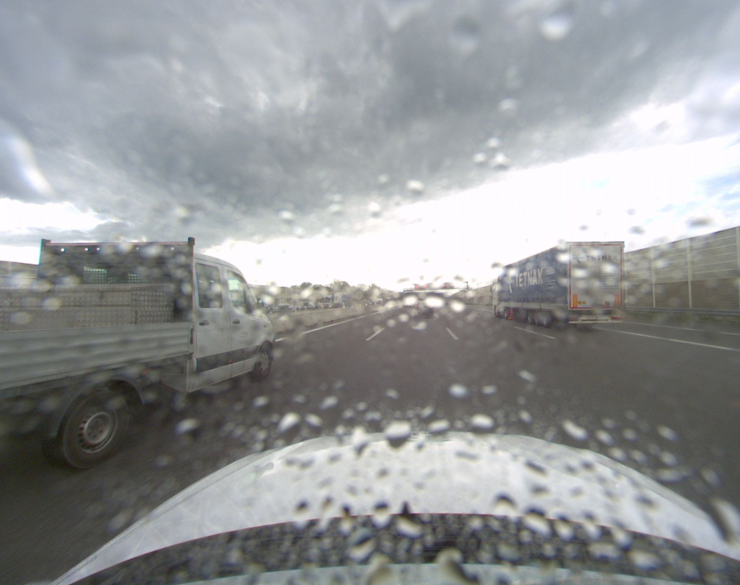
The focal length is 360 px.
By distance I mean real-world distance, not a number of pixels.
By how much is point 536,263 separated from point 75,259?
19.6 meters

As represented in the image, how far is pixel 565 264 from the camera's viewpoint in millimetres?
15047

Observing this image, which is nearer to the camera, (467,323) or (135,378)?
(135,378)

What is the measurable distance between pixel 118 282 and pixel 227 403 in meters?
2.33

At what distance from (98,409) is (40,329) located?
941 millimetres

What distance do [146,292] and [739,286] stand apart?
1125 inches

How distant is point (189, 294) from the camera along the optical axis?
518cm

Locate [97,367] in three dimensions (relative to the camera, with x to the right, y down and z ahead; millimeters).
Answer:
(-2554, 706, 3784)

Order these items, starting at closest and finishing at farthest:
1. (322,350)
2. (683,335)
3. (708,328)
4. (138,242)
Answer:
(138,242)
(322,350)
(683,335)
(708,328)

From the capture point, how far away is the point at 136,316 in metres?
4.30

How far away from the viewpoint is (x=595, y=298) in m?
12.3

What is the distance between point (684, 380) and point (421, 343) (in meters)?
7.68

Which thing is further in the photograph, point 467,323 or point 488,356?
point 467,323

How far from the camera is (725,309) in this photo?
58.9 ft

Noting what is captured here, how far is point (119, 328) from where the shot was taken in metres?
4.06

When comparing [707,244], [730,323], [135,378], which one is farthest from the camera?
[707,244]

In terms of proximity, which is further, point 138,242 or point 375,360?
point 375,360

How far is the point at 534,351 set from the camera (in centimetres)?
944

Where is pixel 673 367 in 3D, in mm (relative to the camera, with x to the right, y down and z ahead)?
(6479, 1573, 6788)

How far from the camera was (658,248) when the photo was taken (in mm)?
26197

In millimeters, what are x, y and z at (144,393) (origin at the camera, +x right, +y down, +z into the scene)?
(-2469, 1115, 4360)

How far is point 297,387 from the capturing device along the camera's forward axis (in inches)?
258

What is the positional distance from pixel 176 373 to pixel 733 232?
29.0 metres
